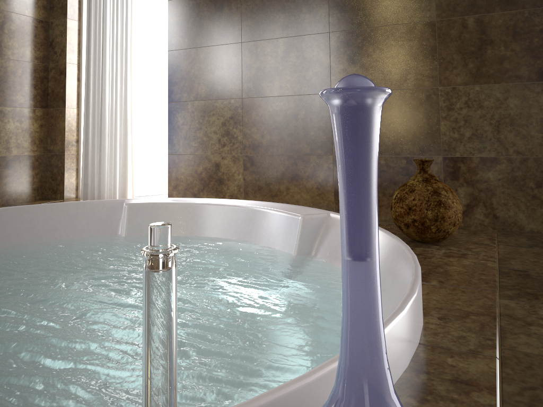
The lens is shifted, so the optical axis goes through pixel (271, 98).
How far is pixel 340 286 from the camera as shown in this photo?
1.23m

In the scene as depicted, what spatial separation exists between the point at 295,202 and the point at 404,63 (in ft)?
3.33

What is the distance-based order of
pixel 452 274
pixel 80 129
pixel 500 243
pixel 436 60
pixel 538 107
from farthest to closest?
pixel 80 129 → pixel 436 60 → pixel 538 107 → pixel 500 243 → pixel 452 274

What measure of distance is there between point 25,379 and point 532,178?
2176 mm

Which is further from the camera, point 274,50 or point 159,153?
point 159,153

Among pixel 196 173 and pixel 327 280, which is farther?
pixel 196 173

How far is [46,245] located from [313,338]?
127 centimetres

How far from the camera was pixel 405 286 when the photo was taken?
90 centimetres

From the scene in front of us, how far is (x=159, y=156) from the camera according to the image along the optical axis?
13.2 feet

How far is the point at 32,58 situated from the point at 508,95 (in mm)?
3316

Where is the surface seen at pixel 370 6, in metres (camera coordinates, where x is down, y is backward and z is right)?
(-0.51, -2.57, 0.56)

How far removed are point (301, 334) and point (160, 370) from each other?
0.69 m

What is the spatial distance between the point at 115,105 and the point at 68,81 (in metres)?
0.61

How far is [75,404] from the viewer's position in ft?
2.29

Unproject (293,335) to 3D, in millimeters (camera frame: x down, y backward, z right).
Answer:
(482, -929, 45)

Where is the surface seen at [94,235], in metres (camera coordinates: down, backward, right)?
(0.57, -1.92, -0.74)

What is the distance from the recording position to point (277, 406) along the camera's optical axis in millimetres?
496

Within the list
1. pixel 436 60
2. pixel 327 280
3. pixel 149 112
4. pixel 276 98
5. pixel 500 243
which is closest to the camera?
pixel 327 280

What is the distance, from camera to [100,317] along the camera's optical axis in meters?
1.06

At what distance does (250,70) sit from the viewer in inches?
114

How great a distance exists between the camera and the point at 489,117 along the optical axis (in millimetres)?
2276

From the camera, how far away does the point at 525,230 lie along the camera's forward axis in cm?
218

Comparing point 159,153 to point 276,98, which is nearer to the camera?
point 276,98
